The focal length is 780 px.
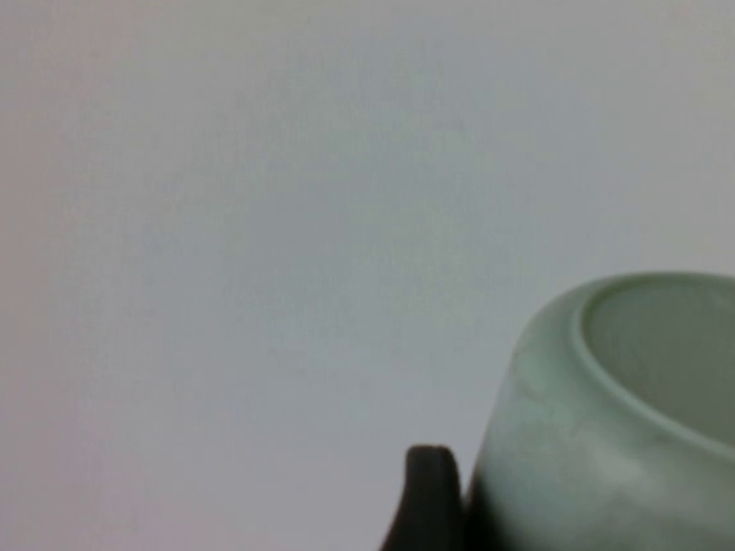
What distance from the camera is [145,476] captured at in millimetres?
527

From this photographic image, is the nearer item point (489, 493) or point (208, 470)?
point (489, 493)

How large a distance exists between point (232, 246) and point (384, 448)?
0.513ft

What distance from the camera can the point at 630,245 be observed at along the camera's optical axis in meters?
0.425

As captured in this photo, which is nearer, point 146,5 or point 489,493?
point 489,493

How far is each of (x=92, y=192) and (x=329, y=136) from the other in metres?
0.163

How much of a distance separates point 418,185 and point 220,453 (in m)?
0.218

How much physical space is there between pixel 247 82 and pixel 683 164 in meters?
0.248

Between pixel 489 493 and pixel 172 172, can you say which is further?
pixel 172 172

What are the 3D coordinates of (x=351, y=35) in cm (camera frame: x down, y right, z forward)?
(-13.7, -0.9, 44.7)

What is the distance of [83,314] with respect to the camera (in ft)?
1.705

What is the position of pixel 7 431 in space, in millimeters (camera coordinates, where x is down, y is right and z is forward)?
(110, -254, 551)

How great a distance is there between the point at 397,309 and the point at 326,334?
0.048m

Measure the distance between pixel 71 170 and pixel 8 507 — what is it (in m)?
0.250

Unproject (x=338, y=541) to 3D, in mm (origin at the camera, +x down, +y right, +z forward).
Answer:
(169, -19, 496)

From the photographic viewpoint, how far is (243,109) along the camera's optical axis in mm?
469

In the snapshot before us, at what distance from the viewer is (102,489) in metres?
0.538

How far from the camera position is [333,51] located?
0.451m

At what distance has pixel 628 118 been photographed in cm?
41.6

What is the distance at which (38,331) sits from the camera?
53.1 centimetres

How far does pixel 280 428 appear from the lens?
1.623 ft
